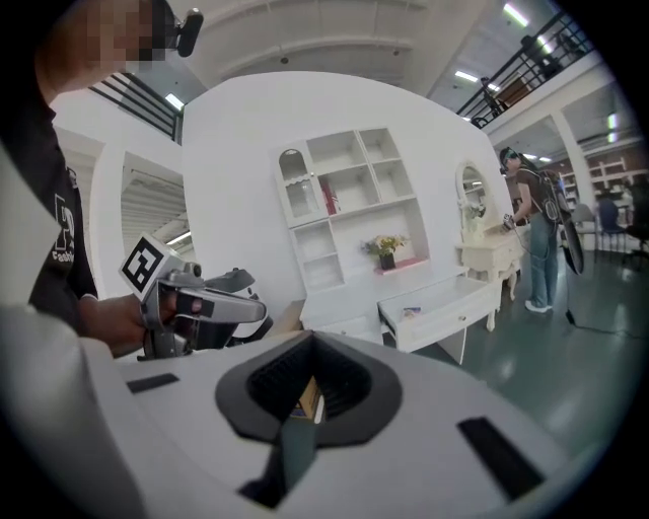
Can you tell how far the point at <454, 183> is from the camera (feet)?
4.0 feet
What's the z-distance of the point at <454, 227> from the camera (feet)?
4.1 feet
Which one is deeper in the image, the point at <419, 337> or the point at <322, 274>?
the point at <322, 274>
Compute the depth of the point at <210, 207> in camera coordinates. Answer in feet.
4.4 feet
